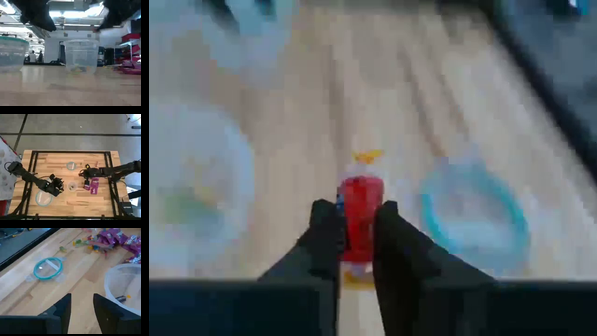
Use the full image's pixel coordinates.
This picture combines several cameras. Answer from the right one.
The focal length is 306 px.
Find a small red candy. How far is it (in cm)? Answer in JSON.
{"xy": [359, 207], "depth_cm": 10.1}
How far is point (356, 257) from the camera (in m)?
0.096
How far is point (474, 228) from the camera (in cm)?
28.8
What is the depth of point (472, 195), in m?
0.315
